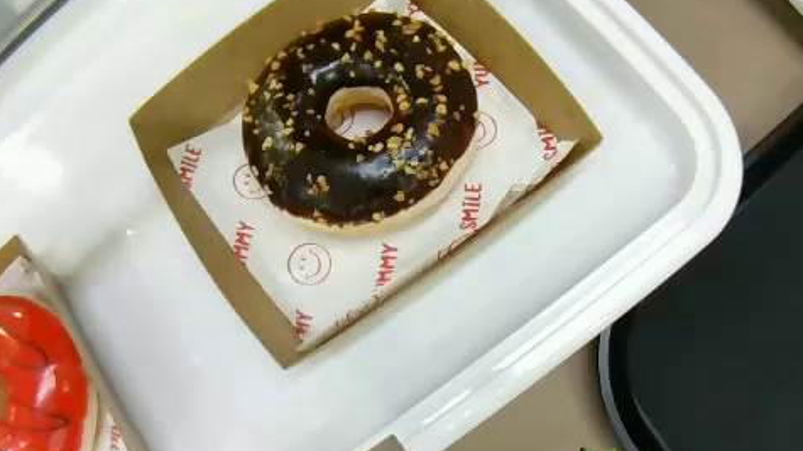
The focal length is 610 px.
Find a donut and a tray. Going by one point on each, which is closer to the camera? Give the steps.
Donut: at (360, 184), depth: about 21.5 cm
Tray: at (10, 157), depth: about 29.4 cm
Depths: 21.5 < 29.4
Answer: donut
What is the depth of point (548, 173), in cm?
22.1
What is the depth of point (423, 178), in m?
0.21
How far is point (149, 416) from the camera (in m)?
0.26
